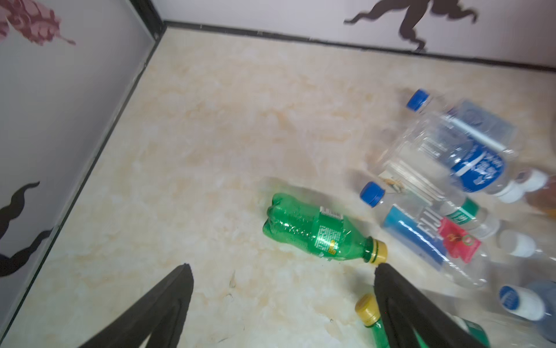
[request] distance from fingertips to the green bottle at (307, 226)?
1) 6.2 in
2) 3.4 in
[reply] 1) 6.2 in
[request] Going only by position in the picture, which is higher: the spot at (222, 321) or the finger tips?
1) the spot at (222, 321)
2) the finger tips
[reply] 2) the finger tips
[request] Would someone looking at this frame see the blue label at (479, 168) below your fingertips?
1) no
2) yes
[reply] 1) no
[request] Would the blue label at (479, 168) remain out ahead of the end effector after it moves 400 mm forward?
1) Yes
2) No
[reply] 2) No
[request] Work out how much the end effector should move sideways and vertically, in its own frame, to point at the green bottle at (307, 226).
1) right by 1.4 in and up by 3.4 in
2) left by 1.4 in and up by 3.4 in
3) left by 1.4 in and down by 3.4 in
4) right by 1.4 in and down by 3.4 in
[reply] 4) right by 1.4 in and down by 3.4 in
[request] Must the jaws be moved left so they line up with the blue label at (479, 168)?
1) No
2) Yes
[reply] 1) No
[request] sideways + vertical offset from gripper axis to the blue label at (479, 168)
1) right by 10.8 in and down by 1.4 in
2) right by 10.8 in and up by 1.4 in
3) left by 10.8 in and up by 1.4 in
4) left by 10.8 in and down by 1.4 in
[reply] 1) right by 10.8 in and down by 1.4 in
